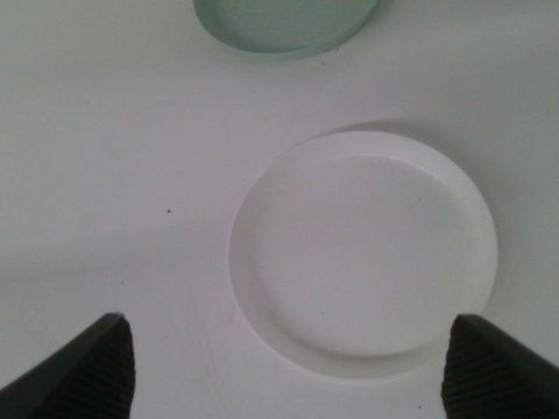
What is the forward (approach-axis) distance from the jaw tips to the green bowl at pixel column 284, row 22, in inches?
16.8 in
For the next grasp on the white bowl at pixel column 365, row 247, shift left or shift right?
right
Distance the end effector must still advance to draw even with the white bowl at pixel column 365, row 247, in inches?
10.2 in
